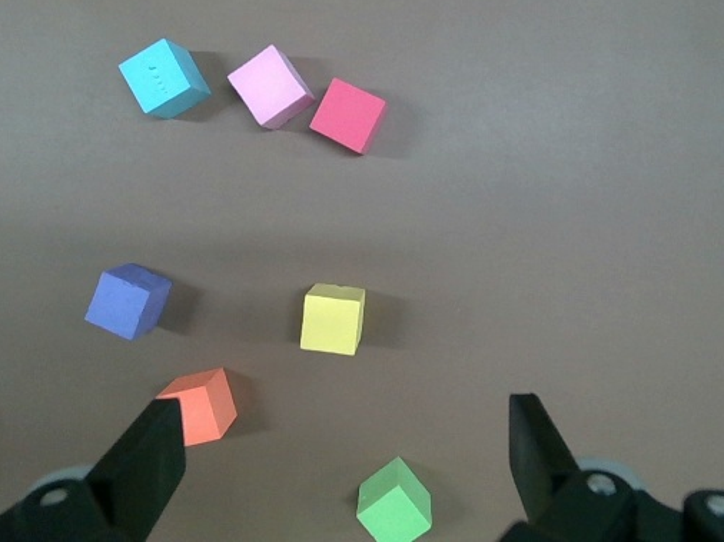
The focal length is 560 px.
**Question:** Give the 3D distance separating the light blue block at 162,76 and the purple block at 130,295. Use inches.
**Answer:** 9.3

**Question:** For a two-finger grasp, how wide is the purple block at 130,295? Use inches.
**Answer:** 2.8

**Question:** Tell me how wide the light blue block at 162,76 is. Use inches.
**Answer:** 2.8

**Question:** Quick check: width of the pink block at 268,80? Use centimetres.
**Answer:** 6.2

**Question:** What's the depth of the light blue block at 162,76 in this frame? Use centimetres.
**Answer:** 57.9

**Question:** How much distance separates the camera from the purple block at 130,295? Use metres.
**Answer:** 0.596

